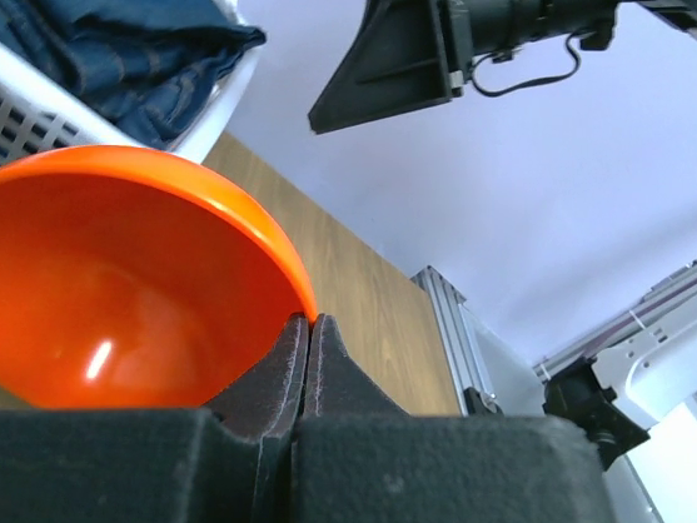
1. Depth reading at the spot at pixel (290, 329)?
Maybe 12.7 cm.
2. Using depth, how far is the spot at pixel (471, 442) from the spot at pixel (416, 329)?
I'd say 57.4 cm.
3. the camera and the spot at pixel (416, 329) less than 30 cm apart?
No.
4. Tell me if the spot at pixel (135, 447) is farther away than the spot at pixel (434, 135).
No.
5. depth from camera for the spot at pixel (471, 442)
I'd estimate 3.3 cm.
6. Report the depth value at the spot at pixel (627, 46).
I'd say 56.1 cm.
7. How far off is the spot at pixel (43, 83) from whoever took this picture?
19.4 cm.
